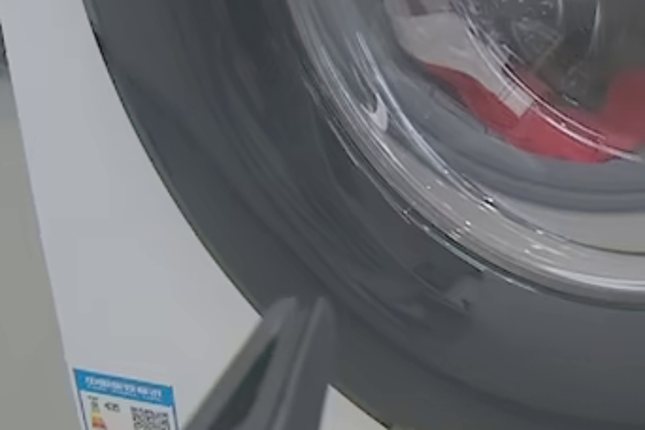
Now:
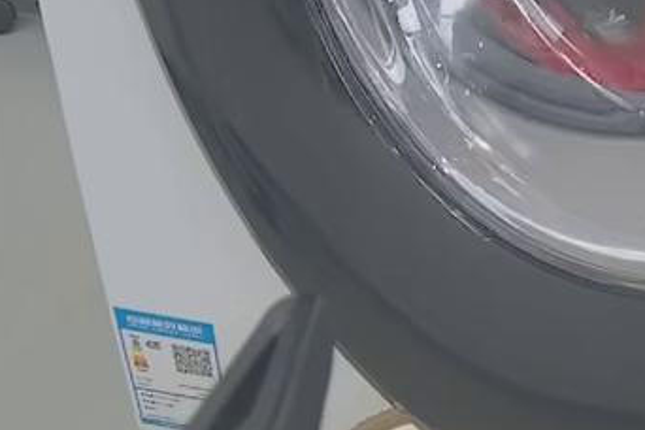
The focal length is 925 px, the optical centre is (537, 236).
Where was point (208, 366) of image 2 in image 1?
[167, 427]
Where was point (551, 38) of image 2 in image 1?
[521, 109]
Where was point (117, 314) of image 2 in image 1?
[75, 374]
